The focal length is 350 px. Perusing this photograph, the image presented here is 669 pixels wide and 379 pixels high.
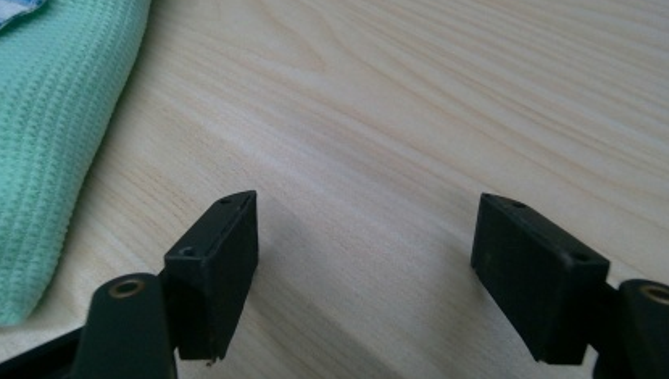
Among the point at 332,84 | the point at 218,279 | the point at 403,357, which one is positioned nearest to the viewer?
the point at 218,279

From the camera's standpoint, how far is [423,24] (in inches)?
6.34

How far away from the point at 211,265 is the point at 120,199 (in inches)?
2.85

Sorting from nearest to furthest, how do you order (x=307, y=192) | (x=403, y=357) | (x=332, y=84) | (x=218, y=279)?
1. (x=218, y=279)
2. (x=403, y=357)
3. (x=307, y=192)
4. (x=332, y=84)

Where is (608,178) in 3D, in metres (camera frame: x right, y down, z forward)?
(0.099, -0.004, 0.126)

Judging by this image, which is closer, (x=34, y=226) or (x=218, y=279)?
(x=218, y=279)

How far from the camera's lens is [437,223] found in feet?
0.378

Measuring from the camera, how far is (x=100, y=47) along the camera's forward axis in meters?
0.125

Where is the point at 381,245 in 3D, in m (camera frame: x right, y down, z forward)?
(0.015, 0.018, 0.111)

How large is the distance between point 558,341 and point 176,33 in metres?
0.171

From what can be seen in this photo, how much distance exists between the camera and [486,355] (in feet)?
0.319

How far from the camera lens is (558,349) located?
0.216 feet

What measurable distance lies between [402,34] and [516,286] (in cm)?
12.2

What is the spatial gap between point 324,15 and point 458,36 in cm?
6.2

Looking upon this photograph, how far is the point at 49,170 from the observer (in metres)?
0.104

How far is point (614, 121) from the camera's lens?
13.8 centimetres

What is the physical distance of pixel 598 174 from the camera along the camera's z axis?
12.7 cm

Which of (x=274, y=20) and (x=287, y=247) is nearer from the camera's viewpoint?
(x=287, y=247)

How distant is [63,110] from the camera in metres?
0.111

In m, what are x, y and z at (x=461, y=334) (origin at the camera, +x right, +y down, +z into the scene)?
(0.036, 0.041, 0.100)

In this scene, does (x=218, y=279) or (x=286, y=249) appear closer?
(x=218, y=279)

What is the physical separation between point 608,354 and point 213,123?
0.418ft
